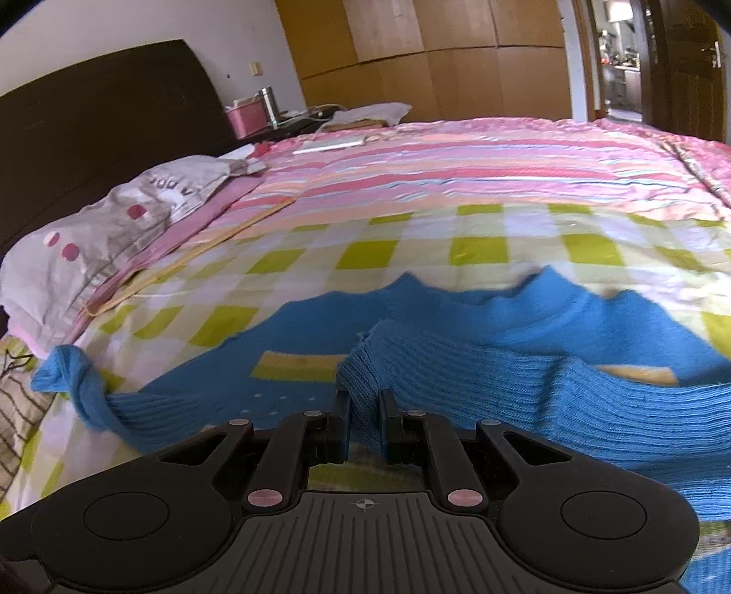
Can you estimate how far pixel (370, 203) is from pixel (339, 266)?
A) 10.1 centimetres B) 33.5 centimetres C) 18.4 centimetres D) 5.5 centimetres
C)
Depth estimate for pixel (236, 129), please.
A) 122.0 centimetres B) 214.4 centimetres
A)
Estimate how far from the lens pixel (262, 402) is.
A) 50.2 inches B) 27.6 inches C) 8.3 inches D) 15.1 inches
C)
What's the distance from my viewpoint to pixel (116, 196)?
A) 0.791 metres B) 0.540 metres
B)
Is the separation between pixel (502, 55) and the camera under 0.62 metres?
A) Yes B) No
B)
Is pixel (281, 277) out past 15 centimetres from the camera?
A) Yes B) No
A)
